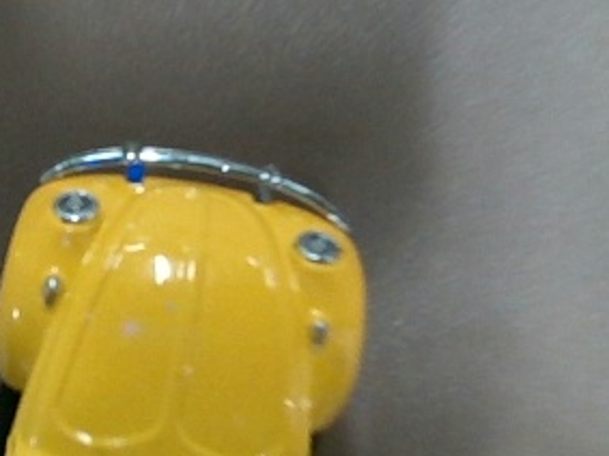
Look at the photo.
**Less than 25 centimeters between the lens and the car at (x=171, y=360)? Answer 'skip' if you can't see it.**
Yes.

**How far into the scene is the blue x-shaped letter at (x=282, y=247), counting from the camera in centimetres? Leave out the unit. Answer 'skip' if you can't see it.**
skip

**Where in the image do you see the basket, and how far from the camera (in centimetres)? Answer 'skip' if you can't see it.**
skip

